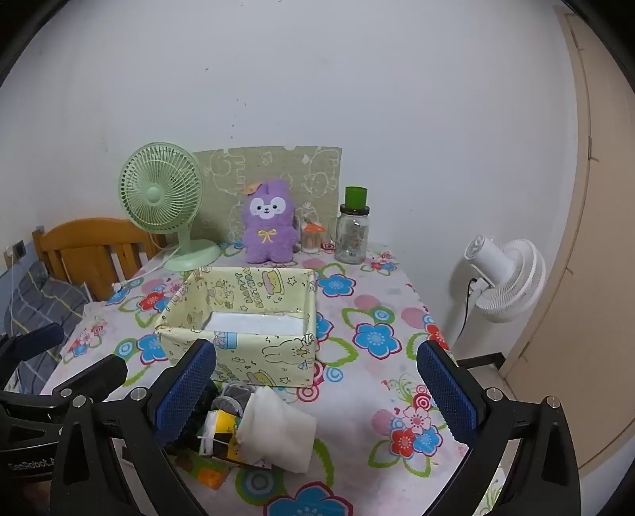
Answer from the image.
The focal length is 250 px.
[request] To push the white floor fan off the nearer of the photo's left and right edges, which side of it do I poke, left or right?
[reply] Left.
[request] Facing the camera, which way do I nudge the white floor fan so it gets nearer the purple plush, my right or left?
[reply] Right.
